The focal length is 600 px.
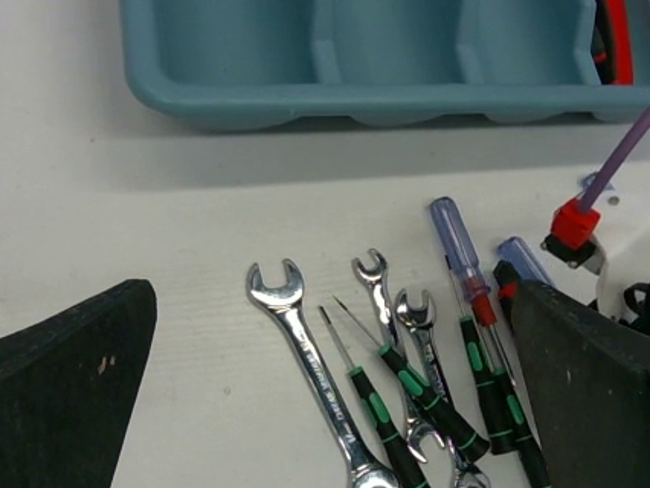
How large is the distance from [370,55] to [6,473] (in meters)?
0.433

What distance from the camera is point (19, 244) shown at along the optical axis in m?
0.368

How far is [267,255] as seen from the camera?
411 mm

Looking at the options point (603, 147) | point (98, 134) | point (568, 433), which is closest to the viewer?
point (568, 433)

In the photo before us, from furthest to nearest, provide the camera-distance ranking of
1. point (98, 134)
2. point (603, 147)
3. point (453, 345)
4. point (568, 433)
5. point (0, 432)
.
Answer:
1. point (603, 147)
2. point (453, 345)
3. point (98, 134)
4. point (568, 433)
5. point (0, 432)

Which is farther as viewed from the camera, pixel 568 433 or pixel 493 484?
pixel 493 484

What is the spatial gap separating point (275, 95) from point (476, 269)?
202mm

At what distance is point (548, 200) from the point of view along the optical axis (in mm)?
499

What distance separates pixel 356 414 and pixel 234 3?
1.042ft

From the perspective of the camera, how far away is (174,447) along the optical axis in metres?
0.359

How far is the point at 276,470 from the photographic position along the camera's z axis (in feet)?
1.218

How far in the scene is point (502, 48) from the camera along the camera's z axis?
20.34 inches

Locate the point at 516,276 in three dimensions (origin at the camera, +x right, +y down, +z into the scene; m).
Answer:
(0.148, 0.025, 0.453)

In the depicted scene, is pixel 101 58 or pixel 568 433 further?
pixel 101 58

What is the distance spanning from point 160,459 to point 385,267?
0.632 feet

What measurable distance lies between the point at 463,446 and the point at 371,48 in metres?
0.309

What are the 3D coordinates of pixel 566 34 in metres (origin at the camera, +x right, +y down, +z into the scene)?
(0.210, -0.182, 0.500)

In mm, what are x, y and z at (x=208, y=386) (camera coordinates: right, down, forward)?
(-72, 88, 374)

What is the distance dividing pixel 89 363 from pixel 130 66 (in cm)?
25.4

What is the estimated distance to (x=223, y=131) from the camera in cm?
42.9

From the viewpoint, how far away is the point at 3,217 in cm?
37.0

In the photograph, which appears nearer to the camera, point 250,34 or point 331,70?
point 331,70

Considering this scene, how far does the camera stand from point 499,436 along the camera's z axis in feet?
1.337
